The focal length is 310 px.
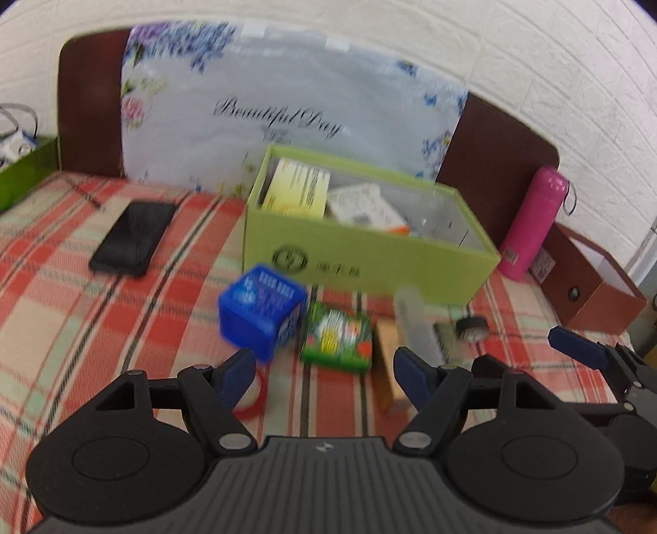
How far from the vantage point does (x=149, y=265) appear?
287 millimetres

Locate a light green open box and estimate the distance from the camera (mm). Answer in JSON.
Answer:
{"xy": [370, 251], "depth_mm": 293}

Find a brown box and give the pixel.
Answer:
[591, 284]

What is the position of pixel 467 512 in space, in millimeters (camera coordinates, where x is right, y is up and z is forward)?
(25, -41, 37)

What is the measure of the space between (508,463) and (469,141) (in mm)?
435

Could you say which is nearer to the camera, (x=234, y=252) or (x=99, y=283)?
(x=99, y=283)

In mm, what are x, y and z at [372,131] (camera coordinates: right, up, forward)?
(64, 195, 371)

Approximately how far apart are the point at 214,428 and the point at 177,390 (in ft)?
0.102

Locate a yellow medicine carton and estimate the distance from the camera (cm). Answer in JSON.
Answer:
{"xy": [298, 189], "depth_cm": 33.6}

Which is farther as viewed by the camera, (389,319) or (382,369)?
(389,319)

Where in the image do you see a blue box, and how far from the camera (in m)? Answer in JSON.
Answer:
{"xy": [263, 308], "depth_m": 0.223}

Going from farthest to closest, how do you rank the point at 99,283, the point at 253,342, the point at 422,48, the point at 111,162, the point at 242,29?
1. the point at 111,162
2. the point at 422,48
3. the point at 242,29
4. the point at 99,283
5. the point at 253,342

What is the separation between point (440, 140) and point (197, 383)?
0.418m

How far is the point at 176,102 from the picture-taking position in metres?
0.333

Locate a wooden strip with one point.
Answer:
[388, 366]

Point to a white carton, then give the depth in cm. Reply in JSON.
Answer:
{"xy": [361, 203], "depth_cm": 35.2}

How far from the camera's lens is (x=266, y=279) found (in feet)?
0.802

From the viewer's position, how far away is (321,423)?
22.0cm

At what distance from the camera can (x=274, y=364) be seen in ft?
0.820

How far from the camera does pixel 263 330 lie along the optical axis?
0.216m

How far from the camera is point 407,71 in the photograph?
1.031 feet

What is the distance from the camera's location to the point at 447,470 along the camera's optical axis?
0.161ft

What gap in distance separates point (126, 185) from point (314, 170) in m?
0.299
